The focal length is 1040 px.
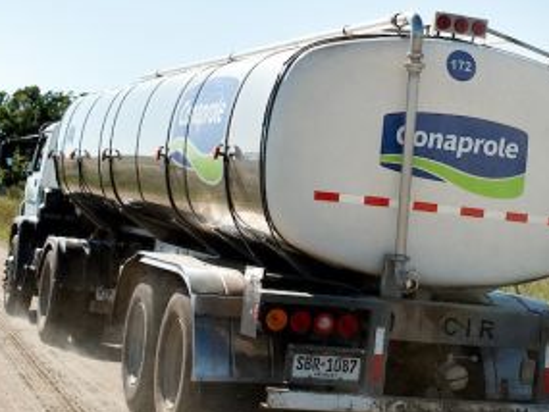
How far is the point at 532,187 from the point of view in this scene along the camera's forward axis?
7440 millimetres

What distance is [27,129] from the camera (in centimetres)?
7652

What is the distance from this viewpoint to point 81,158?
13.0 meters

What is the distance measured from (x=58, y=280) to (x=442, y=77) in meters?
7.01

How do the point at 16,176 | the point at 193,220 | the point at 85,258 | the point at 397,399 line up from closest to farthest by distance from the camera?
the point at 397,399 → the point at 193,220 → the point at 85,258 → the point at 16,176

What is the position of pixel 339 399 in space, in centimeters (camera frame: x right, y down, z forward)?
(42, 121, 661)

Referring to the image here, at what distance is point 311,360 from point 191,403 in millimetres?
1115

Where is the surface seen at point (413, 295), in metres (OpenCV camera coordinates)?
(0.98, 0.63, 7.32)

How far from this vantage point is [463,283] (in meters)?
7.37

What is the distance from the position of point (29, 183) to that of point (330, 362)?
427 inches

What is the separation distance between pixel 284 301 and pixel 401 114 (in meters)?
1.49

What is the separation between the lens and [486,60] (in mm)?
7186

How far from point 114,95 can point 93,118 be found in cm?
68

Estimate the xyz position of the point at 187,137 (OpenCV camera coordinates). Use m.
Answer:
(-0.72, -0.57, 8.65)

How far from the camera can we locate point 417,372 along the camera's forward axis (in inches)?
296

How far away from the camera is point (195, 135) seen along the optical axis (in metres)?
8.43

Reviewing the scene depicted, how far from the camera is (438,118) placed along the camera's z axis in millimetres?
7057

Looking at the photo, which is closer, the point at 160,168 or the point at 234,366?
the point at 234,366

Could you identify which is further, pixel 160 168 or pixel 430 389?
pixel 160 168

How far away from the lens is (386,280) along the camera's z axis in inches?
277

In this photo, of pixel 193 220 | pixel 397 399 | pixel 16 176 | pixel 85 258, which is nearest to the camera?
pixel 397 399

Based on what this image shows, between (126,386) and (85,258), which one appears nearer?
(126,386)

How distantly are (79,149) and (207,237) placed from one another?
4.67 m
